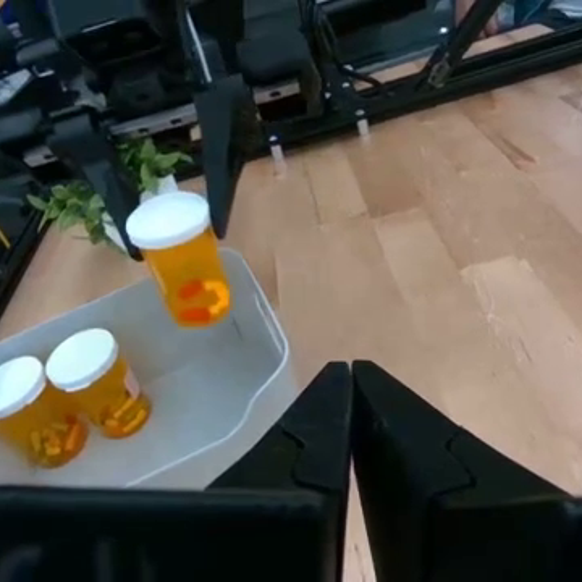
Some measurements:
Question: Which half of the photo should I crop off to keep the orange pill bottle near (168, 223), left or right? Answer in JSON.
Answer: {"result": "right"}

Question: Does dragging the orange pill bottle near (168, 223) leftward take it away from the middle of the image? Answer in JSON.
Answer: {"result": "yes"}

